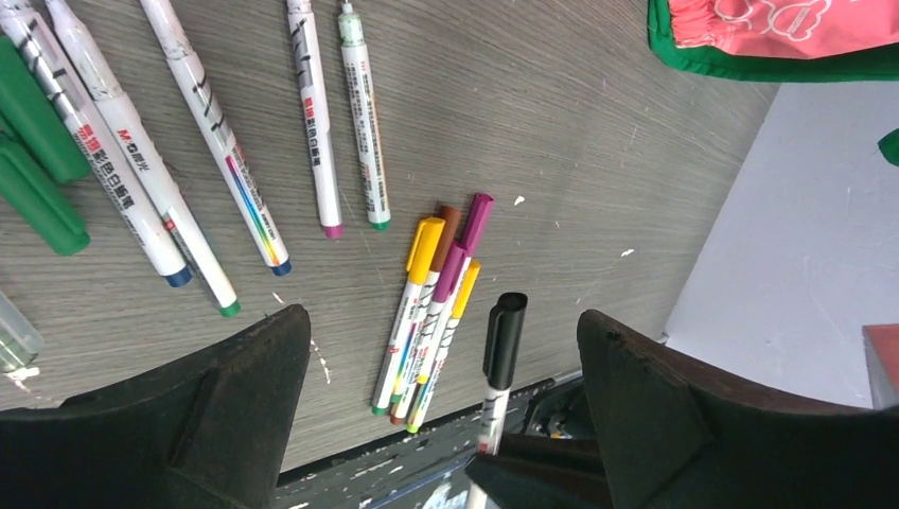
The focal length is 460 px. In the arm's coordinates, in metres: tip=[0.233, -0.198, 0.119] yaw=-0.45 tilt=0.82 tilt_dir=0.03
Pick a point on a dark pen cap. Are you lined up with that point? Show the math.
Dark pen cap: pixel (507, 313)
Spot straight below the gripper: (291, 214)
Error right in the image ≈ 0.026 m
Error up in the image ≈ -0.011 m
Image right, in the arm's axes = (cos(yaw), sin(yaw)) = (cos(-0.45), sin(-0.45)) = (0.900, -0.435)
Image up, in the arm's axes = (-sin(yaw), cos(yaw)) = (0.435, 0.900)
Move = error right · image right + error up · image up = 0.026 · (0.900, -0.435) + (-0.011) · (0.435, 0.900) = (0.019, -0.021) m
Goal = tip + move = (0.233, -0.198) + (0.019, -0.021) = (0.252, -0.219) m
Distance to move = √(0.019² + (-0.021)²) = 0.028 m
Lined up (within 0.02 m)? 0.028 ≥ 0.02, so no
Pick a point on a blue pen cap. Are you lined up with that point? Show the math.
Blue pen cap: pixel (179, 278)
Spot straight below the gripper: (291, 214)
Error right in the image ≈ -0.054 m
Error up in the image ≈ -0.008 m
Image right, in the arm's axes = (cos(yaw), sin(yaw)) = (cos(-0.45), sin(-0.45)) = (0.900, -0.435)
Image up, in the arm's axes = (-sin(yaw), cos(yaw)) = (0.435, 0.900)
Move = error right · image right + error up · image up = -0.054 · (0.900, -0.435) + (-0.008) · (0.435, 0.900) = (-0.052, 0.016) m
Goal = tip + move = (0.233, -0.198) + (-0.052, 0.016) = (0.181, -0.182) m
Distance to move = √((-0.052)² + 0.016²) = 0.054 m
Lined up (within 0.02 m)? 0.054 ≥ 0.02, so no
